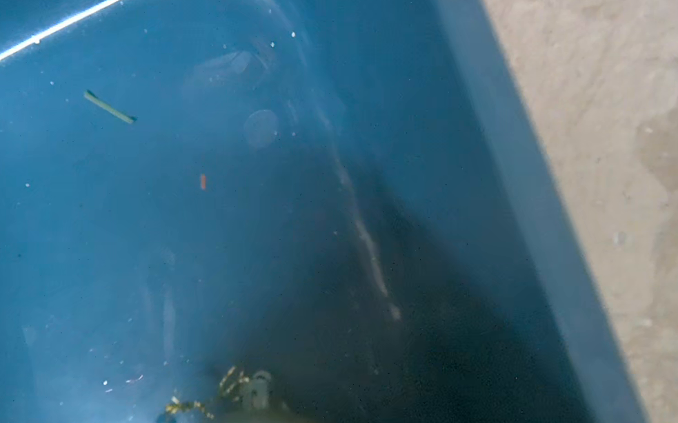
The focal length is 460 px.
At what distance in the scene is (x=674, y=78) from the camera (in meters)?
0.133

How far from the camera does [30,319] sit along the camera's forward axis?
115 millimetres

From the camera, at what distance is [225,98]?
124 mm

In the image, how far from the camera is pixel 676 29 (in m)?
0.135

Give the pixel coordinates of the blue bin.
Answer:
[540, 202]

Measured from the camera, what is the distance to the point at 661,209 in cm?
12.9

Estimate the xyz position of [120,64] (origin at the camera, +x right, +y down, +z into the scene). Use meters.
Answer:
(-0.061, -0.038, 0.124)

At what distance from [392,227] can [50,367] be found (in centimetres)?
9.9

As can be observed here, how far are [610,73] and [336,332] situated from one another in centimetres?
9.2

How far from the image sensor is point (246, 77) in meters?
0.124

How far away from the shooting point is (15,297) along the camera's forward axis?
0.116m

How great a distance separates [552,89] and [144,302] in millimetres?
118

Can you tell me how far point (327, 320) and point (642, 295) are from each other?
3.06 inches

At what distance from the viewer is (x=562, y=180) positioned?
0.128 m

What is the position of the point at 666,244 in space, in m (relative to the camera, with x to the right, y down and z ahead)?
(0.079, 0.009, 0.128)
